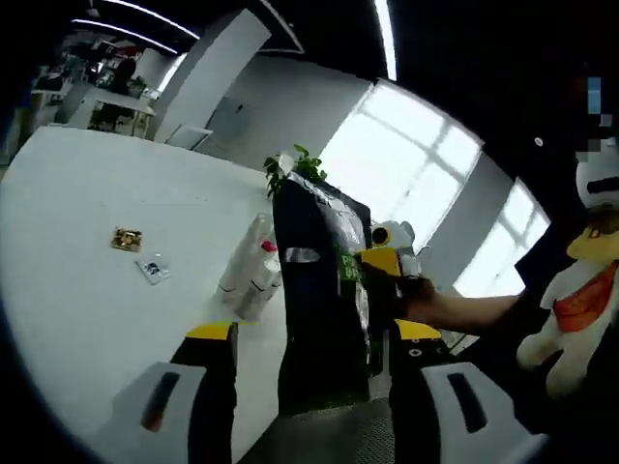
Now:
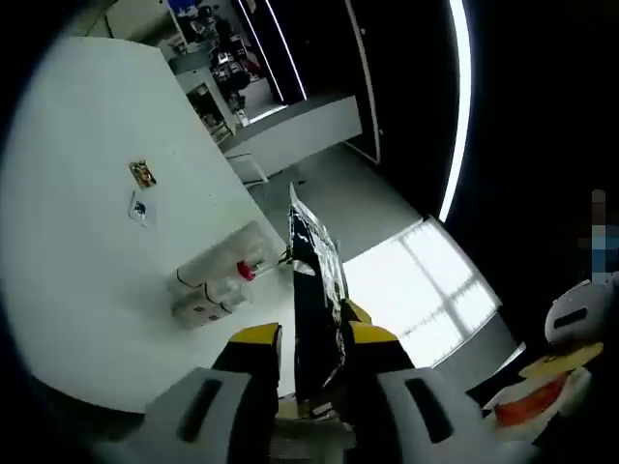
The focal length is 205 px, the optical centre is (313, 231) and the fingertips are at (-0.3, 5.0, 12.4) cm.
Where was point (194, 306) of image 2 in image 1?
[253, 302]
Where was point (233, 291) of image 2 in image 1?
[275, 269]
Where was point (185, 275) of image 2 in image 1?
[230, 284]
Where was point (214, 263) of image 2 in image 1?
[245, 259]
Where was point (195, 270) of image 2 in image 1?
[235, 275]
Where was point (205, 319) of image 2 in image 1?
[264, 304]
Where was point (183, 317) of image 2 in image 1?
[249, 314]
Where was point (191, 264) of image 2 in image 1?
[229, 273]
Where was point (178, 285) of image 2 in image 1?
[230, 294]
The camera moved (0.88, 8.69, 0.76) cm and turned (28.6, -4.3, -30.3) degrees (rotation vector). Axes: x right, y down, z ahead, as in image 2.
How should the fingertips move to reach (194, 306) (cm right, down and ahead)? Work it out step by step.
Match in image 1: (253, 302)
Lens distortion: too large to triangulate
Depth by eye: about 23.6 cm
Right of the camera: about -16.6 cm
Down from the camera: about 10.6 cm
From the fingertips = (right, down, depth) - fingertips = (-16.6, 10.6, 23.6) - (-0.3, 5.0, 12.4) = (-16.3, 5.6, 11.2) cm
Would closing now pinch that exact spot? no
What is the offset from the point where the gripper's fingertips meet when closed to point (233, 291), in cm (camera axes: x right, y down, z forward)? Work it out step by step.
Match in image 1: (275, 269)
Lens distortion: too large to triangulate
Depth by eye: about 24.7 cm
Right of the camera: about -10.6 cm
Down from the camera: about 8.0 cm
From the fingertips = (right, down, depth) - fingertips = (-10.6, 8.0, 24.7) - (-0.3, 5.0, 12.4) = (-10.3, 3.0, 12.3) cm
Would closing now pinch that exact spot? no
